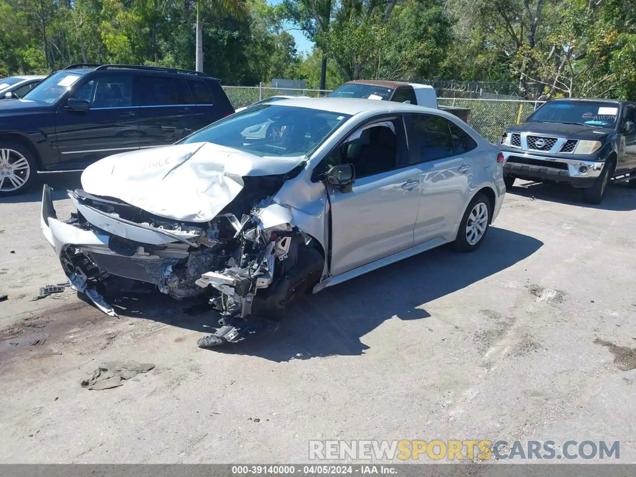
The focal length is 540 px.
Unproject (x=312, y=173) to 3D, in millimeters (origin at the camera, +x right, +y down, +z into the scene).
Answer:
(-45, -532, 4461)

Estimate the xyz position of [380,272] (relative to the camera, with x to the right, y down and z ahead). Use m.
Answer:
(0.68, 0.37, 5.94)

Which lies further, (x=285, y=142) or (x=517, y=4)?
(x=517, y=4)

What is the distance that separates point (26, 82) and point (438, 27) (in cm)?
2470

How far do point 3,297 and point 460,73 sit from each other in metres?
30.6

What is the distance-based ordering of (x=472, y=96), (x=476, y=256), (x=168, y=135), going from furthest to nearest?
(x=472, y=96)
(x=168, y=135)
(x=476, y=256)

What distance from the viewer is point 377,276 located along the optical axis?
581 cm

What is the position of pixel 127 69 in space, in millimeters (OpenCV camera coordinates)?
(-3277, -2907, 9320)

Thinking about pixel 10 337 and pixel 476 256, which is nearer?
pixel 10 337

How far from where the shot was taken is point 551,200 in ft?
33.8

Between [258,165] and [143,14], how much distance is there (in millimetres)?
34018

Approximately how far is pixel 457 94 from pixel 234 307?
2258 cm

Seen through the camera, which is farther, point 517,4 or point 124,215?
point 517,4

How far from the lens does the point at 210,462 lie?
117 inches

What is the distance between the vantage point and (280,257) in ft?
13.3

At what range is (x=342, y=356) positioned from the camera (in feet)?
13.6

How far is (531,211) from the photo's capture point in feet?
30.6

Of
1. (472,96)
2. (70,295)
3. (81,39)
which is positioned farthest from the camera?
(81,39)

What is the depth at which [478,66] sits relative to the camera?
100 ft

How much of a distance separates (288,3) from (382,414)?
3182 centimetres

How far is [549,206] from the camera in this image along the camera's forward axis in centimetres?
977

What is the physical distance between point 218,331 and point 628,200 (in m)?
9.83

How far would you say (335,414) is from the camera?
11.3 feet
